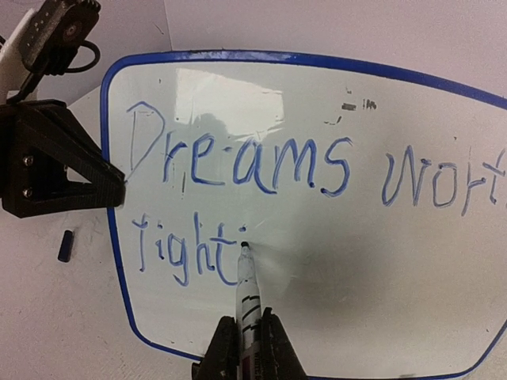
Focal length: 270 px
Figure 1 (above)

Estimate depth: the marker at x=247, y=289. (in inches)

4.1 in

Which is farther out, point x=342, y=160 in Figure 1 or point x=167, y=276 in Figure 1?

Point x=167, y=276 in Figure 1

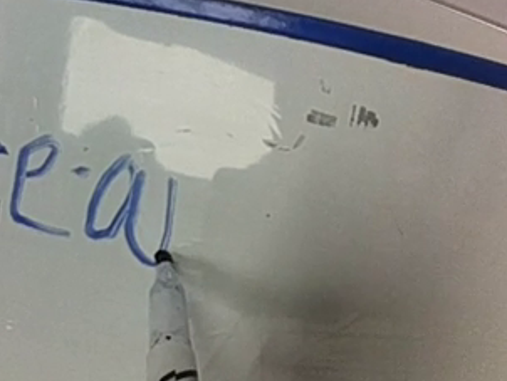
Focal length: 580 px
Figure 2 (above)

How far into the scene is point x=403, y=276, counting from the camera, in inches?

5.3 in

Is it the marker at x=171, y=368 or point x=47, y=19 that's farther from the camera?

Point x=47, y=19

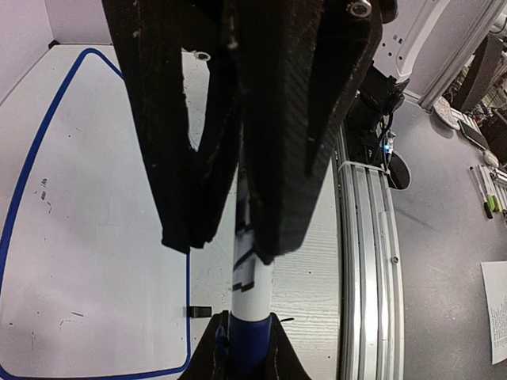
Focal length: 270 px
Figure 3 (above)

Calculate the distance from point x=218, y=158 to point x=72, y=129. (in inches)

7.3 in

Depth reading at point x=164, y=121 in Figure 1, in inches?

5.1 in

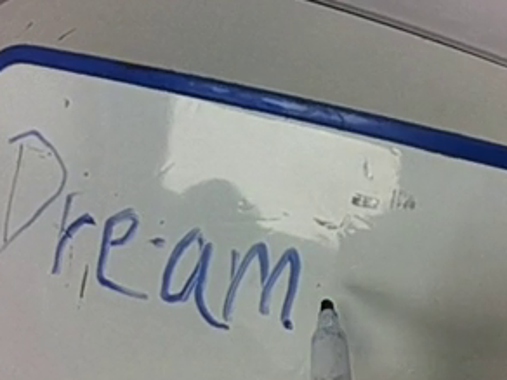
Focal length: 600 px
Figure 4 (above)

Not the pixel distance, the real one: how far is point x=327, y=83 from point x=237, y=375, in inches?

14.8 in

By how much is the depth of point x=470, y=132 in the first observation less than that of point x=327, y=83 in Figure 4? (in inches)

16.0 in

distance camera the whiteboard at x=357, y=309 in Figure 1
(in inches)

5.6 in

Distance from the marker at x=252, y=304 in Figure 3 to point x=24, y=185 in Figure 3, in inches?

6.9 in

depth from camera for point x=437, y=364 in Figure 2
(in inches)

5.5 in

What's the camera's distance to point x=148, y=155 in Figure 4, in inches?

6.4 in

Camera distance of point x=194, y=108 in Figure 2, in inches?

5.1 in

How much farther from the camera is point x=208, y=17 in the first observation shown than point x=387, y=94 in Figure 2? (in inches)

18.4 in

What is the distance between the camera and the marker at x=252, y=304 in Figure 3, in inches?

2.3 in

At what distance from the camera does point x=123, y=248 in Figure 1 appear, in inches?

6.3 in

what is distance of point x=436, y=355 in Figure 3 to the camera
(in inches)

11.5 in

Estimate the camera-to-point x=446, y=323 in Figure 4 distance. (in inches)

5.7 in

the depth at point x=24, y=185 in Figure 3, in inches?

5.6 in

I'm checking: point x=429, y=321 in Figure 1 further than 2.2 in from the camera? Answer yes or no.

Yes

